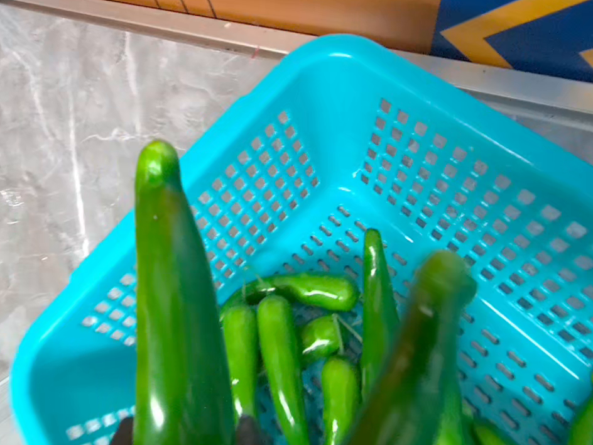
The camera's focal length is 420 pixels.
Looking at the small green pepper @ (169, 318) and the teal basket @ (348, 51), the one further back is the teal basket.
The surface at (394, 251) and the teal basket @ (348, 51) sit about 0.127 meters from each other.
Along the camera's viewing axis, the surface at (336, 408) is 0.249 meters out.
